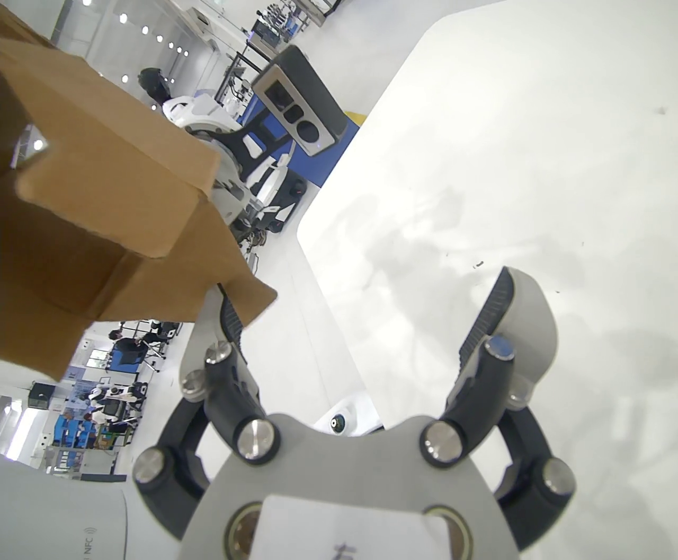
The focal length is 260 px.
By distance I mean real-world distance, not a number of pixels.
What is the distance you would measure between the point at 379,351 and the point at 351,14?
5166 mm

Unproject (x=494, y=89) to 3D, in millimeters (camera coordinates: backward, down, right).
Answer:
(-356, -259, 213)

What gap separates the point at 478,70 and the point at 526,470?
52.5cm

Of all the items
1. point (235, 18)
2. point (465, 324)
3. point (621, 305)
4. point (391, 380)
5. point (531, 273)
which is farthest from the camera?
point (235, 18)

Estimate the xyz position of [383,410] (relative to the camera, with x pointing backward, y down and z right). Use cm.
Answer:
(-30.0, 16.7, 4.5)

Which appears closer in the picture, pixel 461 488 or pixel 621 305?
pixel 461 488

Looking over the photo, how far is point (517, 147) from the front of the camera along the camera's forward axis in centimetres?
29.7

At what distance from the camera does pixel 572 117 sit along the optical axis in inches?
10.31

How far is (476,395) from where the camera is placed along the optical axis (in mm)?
61

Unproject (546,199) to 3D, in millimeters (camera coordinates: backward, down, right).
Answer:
(-252, -71, 202)

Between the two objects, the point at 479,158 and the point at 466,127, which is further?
the point at 466,127

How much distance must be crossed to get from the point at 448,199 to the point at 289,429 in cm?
34.7

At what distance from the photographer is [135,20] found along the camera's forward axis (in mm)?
4273

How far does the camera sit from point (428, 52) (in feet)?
1.71

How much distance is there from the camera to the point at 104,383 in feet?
13.12

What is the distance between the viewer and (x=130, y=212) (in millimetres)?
68

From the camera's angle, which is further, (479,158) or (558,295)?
(479,158)

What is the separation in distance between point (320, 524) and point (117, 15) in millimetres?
7338

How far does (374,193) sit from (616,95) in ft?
1.06

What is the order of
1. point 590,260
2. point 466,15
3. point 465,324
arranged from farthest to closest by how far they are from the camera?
point 466,15 > point 465,324 > point 590,260

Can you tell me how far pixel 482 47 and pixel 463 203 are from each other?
30.7 cm

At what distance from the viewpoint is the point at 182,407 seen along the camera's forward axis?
0.07 metres

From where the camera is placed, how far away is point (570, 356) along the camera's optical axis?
0.20m
